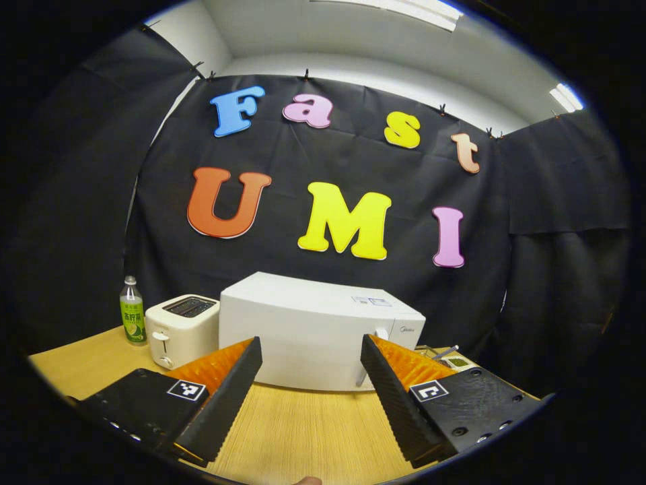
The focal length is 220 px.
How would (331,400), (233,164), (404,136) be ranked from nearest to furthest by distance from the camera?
(331,400) → (233,164) → (404,136)

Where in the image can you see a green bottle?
(132, 320)

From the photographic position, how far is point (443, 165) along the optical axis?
2.936 feet

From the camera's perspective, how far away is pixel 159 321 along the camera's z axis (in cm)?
28.6

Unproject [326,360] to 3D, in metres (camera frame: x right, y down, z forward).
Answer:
(0.010, 0.273, 0.379)

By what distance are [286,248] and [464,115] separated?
151.7cm

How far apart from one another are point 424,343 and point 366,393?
583mm

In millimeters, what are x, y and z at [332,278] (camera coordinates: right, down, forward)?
(39, 161, 837)

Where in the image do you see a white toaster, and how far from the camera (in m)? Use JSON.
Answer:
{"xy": [182, 330], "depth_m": 0.296}

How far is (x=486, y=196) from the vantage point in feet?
3.009

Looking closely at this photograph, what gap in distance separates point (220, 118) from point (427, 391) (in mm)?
1147

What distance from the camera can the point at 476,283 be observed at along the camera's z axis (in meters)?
0.864

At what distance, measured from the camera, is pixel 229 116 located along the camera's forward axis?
2.566 ft

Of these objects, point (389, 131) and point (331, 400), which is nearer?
point (331, 400)

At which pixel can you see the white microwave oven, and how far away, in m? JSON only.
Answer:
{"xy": [318, 330], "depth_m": 0.370}

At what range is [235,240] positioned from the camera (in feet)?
2.530

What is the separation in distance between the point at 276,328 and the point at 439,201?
3.038 feet

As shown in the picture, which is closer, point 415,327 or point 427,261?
point 415,327

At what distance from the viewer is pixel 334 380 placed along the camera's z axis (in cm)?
38.6

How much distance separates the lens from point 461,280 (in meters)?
0.865
